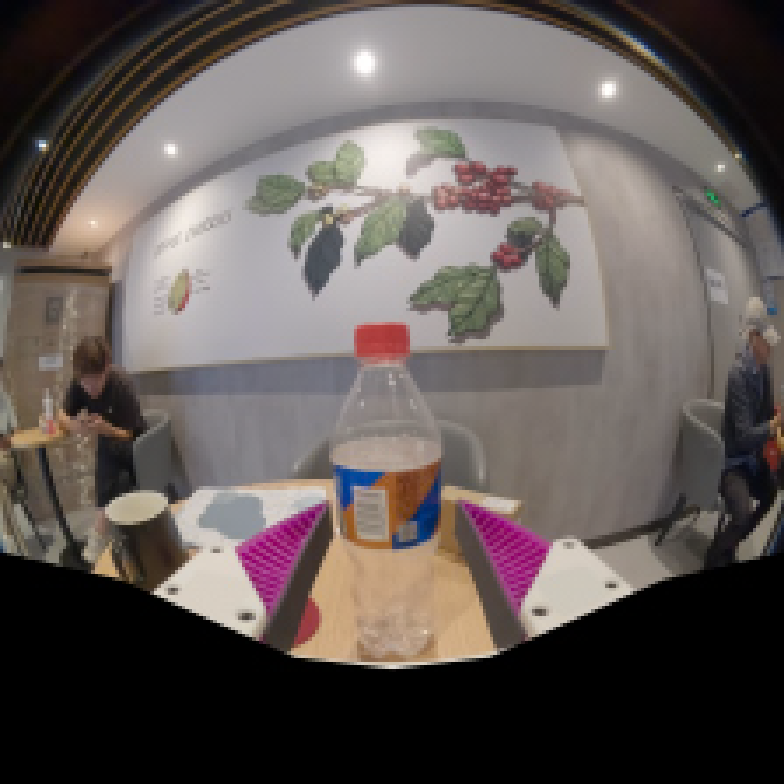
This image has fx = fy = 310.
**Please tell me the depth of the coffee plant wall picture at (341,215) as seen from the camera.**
Around 47.4 inches

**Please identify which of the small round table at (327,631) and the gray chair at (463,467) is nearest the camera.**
The small round table

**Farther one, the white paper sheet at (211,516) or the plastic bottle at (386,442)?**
The white paper sheet

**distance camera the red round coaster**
Around 8.3 inches

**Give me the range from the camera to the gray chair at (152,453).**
Around 50.1 inches

